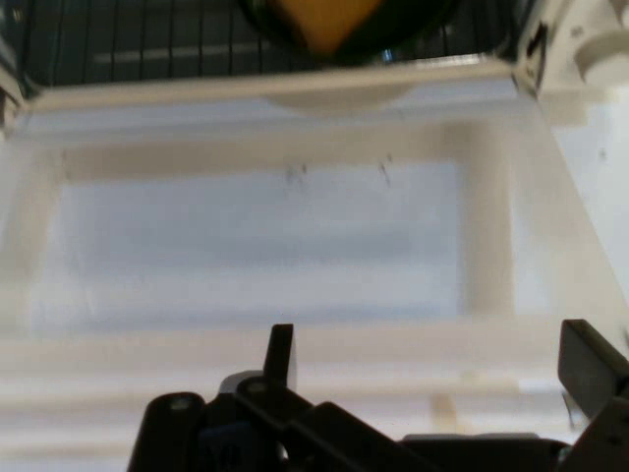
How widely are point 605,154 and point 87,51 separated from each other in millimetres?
429

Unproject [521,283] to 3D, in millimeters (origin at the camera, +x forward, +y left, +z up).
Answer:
(431, -149, -35)

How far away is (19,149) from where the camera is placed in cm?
49.0

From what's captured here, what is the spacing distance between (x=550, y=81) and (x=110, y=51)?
355 millimetres

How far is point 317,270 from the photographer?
45.1 cm

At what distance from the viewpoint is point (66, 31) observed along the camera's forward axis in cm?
51.0

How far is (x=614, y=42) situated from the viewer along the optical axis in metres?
0.386

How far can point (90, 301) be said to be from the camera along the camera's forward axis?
0.459 metres

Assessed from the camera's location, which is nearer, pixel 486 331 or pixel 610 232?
pixel 486 331

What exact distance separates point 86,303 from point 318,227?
18.7 centimetres

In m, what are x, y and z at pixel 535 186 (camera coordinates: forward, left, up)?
(0.453, -0.167, 0.037)

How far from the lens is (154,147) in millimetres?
487

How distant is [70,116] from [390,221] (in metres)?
0.277

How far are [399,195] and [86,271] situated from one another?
0.251m

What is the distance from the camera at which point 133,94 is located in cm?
49.5

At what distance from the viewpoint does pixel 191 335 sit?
30.6 cm

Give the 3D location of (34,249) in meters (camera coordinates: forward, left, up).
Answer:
(0.473, 0.221, -0.011)

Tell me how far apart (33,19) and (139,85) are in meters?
0.107

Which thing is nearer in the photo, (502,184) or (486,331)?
(486,331)

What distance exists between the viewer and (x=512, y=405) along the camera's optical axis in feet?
0.996
